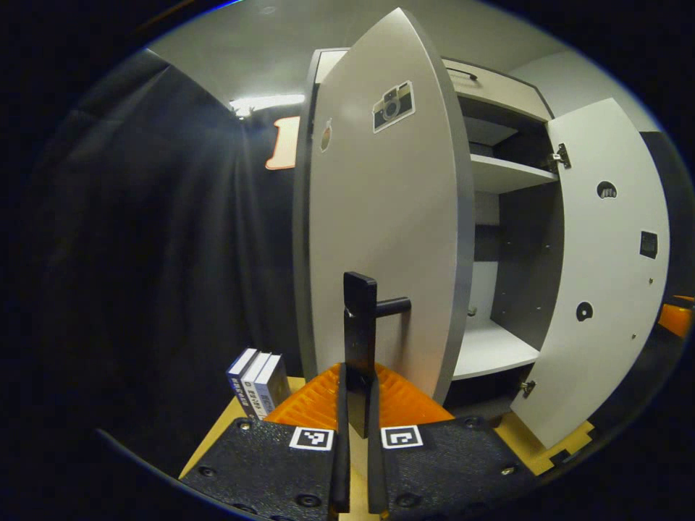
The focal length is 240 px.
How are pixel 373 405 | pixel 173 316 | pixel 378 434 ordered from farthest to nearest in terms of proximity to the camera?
1. pixel 173 316
2. pixel 373 405
3. pixel 378 434

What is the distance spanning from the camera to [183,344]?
0.51 metres

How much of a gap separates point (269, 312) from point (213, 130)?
2.269ft

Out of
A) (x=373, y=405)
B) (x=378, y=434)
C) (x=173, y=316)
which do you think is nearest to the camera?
(x=378, y=434)

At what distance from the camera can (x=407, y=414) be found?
7.5 cm

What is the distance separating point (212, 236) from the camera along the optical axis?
1.932 feet

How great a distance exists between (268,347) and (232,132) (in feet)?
2.66

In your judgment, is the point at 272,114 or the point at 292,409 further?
the point at 272,114

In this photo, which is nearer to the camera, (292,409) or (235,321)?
(292,409)

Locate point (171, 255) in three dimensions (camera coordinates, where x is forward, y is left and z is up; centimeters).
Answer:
(50.7, 48.9, 1.9)

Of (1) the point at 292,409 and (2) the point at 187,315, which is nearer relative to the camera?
(1) the point at 292,409

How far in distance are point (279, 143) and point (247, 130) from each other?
14.7 centimetres

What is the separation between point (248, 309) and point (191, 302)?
183 millimetres

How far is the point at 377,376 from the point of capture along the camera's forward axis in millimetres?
105

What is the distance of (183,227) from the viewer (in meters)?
0.53

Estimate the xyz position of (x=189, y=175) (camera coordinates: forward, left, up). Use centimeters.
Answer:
(52.6, 47.1, 28.7)

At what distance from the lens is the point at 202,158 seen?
0.55 meters

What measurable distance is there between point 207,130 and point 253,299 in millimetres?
645

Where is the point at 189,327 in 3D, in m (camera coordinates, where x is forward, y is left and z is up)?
(0.532, 0.461, -0.217)

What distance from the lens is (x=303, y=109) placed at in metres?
0.18

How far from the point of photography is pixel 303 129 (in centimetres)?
17.9

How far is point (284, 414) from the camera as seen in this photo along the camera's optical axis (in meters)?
0.07

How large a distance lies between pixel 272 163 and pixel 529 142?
0.61 metres
